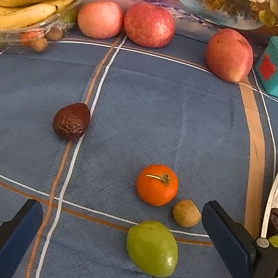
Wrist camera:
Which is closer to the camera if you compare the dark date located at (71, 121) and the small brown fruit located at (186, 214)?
small brown fruit
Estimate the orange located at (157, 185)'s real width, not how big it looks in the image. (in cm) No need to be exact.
4
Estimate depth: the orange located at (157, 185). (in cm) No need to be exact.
15
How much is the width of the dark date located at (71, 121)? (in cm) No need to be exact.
4
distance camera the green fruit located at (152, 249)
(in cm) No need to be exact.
12
